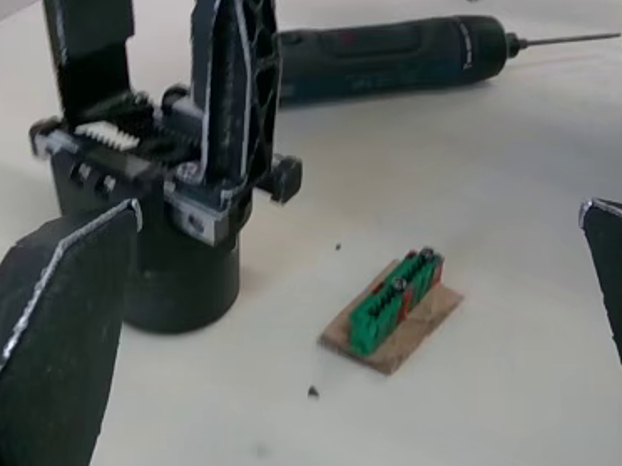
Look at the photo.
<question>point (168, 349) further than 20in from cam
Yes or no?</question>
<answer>No.</answer>
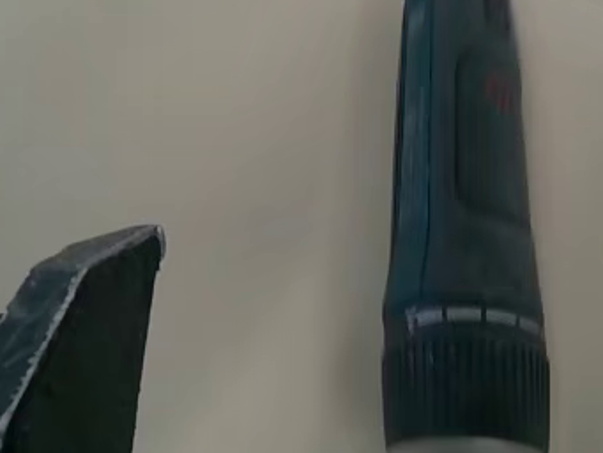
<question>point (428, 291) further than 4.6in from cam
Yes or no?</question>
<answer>Yes.</answer>
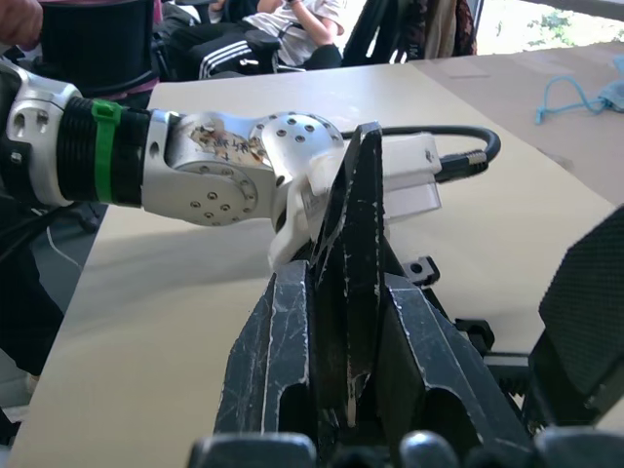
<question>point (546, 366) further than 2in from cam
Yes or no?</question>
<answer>Yes.</answer>
